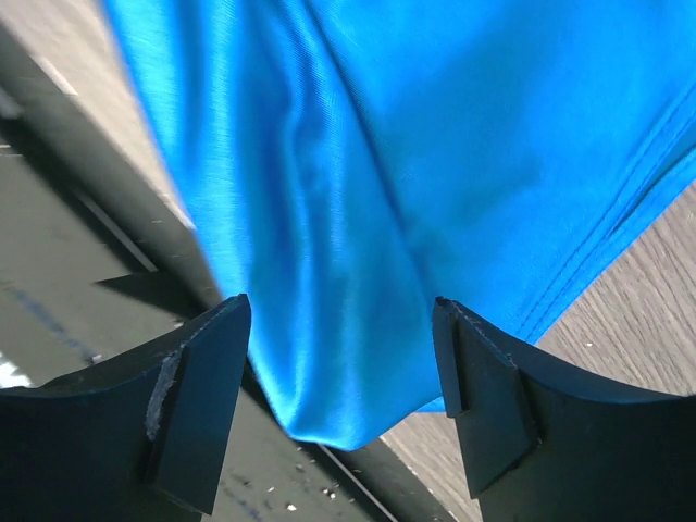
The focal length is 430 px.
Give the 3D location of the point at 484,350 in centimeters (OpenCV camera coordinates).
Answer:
(3.2, 2.1, 10.0)

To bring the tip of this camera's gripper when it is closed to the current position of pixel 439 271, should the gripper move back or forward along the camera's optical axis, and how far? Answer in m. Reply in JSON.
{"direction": "forward", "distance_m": 0.020}

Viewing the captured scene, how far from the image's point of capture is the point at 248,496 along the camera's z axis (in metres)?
0.247

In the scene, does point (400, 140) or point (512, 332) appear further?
point (512, 332)

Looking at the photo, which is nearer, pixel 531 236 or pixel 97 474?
pixel 97 474

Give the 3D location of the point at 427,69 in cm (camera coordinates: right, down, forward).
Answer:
(2.6, -6.4, 14.1)

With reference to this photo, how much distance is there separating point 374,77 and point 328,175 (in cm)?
3.6

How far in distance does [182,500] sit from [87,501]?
0.103 feet

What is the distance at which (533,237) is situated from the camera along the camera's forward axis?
15.8cm

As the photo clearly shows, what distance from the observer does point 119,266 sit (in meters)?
0.198

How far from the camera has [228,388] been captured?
12.4cm

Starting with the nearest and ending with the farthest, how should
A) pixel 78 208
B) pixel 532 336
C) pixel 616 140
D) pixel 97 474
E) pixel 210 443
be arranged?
pixel 97 474
pixel 210 443
pixel 616 140
pixel 532 336
pixel 78 208

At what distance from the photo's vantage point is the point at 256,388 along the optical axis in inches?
8.73

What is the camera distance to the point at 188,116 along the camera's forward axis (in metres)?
0.150

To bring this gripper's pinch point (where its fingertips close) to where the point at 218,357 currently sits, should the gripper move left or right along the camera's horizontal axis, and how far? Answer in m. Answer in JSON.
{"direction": "left", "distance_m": 0.033}

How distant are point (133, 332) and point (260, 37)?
154 millimetres

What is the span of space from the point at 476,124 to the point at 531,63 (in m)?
0.024

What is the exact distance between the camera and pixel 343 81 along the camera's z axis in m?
0.144

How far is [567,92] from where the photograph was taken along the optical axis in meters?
0.138

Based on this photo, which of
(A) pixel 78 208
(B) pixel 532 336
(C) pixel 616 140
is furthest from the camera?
(A) pixel 78 208

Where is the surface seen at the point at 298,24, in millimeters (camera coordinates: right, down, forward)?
(-17, -77, 137)

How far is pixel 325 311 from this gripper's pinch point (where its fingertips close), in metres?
0.024

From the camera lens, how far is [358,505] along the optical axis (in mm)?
237

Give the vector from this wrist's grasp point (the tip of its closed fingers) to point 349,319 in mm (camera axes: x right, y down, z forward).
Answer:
(3, 6, 23)

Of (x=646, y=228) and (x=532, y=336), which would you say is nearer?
(x=646, y=228)

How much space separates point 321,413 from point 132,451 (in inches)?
4.82

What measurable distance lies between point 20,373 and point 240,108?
0.205 meters
